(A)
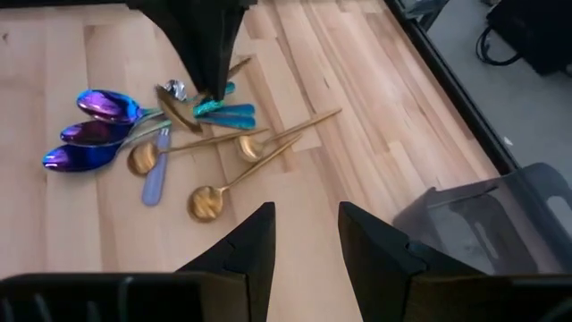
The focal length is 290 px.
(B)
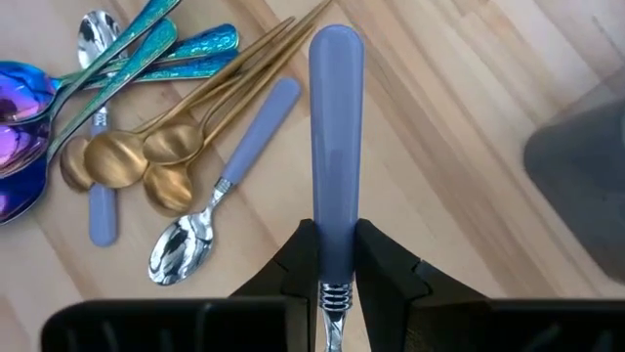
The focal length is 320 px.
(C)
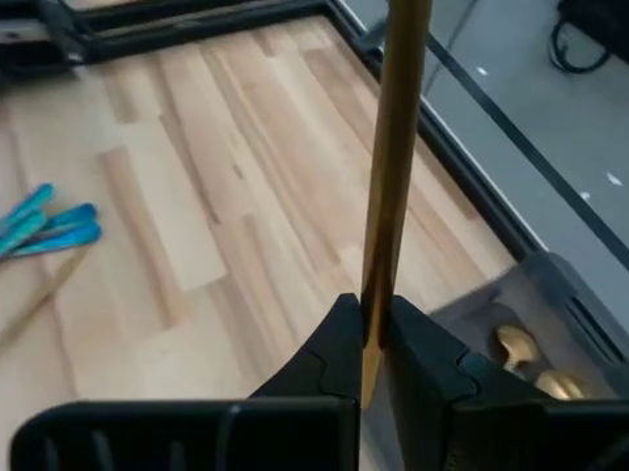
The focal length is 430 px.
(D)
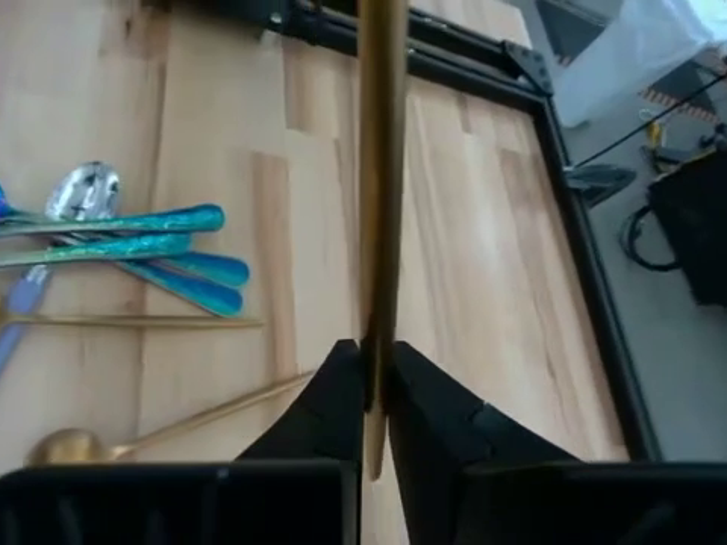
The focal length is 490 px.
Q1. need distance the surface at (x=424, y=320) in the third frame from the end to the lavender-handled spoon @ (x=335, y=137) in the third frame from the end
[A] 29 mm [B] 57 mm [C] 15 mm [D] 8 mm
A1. B

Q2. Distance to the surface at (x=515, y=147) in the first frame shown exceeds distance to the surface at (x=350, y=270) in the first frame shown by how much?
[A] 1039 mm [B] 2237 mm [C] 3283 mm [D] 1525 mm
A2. D

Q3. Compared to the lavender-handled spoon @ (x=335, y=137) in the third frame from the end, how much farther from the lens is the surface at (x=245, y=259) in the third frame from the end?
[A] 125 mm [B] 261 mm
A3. A

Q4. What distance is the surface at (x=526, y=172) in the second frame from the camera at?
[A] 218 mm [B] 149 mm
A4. A

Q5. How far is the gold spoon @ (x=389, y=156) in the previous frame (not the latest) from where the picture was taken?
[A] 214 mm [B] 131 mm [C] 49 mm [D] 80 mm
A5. D

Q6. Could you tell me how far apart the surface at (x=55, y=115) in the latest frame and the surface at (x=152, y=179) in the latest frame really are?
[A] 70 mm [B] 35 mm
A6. A

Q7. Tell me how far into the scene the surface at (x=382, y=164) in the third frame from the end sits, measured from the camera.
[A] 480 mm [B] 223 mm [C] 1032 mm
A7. B

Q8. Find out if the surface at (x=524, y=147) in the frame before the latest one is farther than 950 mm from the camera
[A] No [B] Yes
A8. B

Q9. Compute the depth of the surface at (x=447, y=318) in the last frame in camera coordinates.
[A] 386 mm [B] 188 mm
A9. A

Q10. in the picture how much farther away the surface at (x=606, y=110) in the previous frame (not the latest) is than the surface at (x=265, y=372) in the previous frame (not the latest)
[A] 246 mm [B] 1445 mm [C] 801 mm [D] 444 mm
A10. B

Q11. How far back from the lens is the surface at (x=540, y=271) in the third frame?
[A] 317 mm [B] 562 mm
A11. A

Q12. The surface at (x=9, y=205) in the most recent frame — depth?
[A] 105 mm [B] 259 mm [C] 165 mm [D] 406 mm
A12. B

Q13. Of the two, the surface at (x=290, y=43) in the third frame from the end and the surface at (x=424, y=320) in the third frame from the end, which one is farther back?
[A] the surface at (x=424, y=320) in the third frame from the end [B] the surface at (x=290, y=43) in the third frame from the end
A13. B

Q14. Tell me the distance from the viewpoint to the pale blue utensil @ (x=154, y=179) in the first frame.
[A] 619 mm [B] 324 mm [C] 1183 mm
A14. B

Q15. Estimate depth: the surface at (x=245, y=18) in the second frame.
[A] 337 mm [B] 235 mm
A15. B

